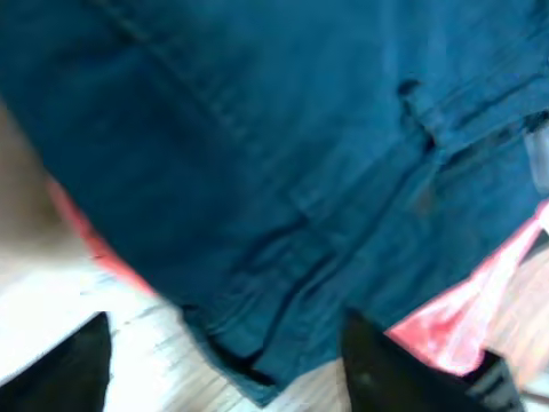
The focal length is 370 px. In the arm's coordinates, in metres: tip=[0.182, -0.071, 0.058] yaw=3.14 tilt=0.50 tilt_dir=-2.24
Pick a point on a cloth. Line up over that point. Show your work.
Cloth: at (276, 139)
Where the gripper would land: (189, 301)
Offset right in the picture ≈ 0.030 m
Offset up in the picture ≈ 0.056 m
Picture right, in the arm's axes = (cos(yaw), sin(yaw)) = (cos(3.14), sin(3.14)) = (-1.000, 0.002)
Picture up, in the arm's axes = (-sin(yaw), cos(yaw)) = (-0.002, -1.000)
Move = offset right * picture right + offset up * picture up = 0.030 * (-1.000, 0.002) + 0.056 * (-0.002, -1.000) = (-0.030, -0.056) m
Goal = tip + move = (0.182, -0.071) + (-0.030, -0.056) = (0.152, -0.127) m
Distance to move = sqrt((-0.030)^2 + (-0.056)^2) = 0.064 m
Already lined up (within 0.02 m)? 0.064 >= 0.02, so no
